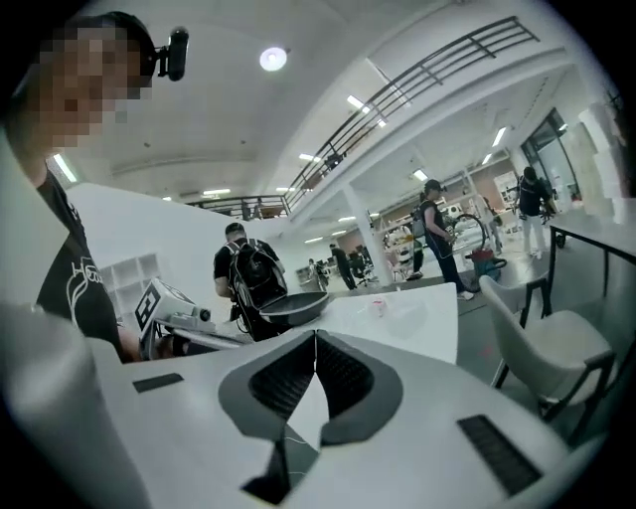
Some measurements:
> Which of these is closer to the viewer: the point at 298,117 or the point at 401,136?
It looks like the point at 401,136 is nearer.
> What's nearer the camera in this picture, the point at 399,266 or the point at 301,202?
It's the point at 399,266.
> For the log: distance between the point at 399,266 and the point at 380,156?
Around 7.0 ft.
> What is the distance between the camera and the point at 205,223?
It's 6.7 ft away.
> Depth-wise, the point at 380,156 or the point at 349,148: which comes first?
The point at 380,156 is closer to the camera.
